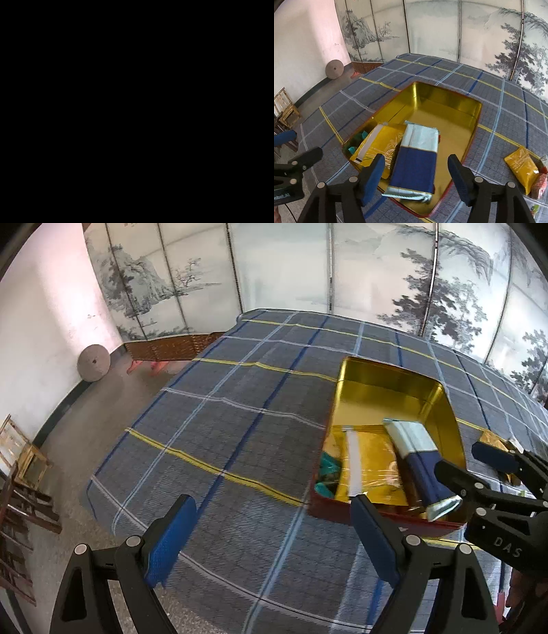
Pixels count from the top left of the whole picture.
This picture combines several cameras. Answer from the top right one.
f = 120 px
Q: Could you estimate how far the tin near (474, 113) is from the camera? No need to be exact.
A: 24 centimetres
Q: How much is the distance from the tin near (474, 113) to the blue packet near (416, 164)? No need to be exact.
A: 18 centimetres
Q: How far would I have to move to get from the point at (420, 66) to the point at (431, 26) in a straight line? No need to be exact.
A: 66 centimetres
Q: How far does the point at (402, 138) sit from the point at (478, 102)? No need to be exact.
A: 17 centimetres
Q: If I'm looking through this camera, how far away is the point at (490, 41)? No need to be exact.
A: 63 centimetres
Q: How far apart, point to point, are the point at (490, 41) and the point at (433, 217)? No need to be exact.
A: 102 centimetres
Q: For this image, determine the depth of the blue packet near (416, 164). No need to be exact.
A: 14 centimetres
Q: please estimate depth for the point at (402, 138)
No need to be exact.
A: 17 centimetres
